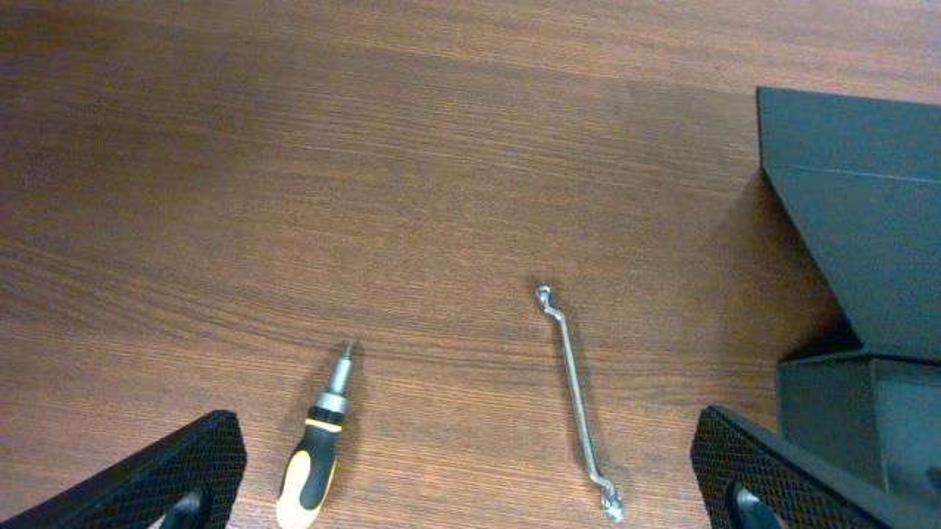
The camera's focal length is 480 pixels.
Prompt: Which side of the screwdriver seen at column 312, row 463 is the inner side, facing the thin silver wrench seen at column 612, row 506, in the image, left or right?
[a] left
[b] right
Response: b

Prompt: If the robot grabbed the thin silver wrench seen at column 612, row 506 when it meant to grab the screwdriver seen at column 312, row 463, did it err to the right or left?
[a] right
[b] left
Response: a

